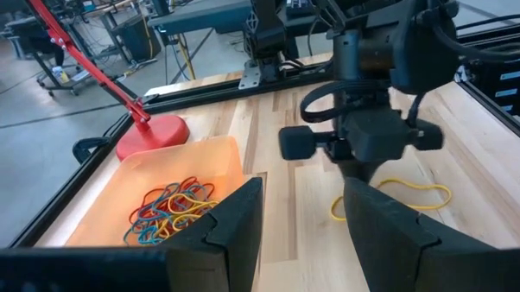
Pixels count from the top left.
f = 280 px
**Question:** By how much, and which way, is the orange bin seen at column 206, row 159 off to the side of the gripper?
**Answer:** Left: 12.6cm.

**Question:** Given the gripper's current pointing direction, how far ahead of the fingertips is the orange bin seen at column 206, row 159?
**Answer:** 30.8cm.

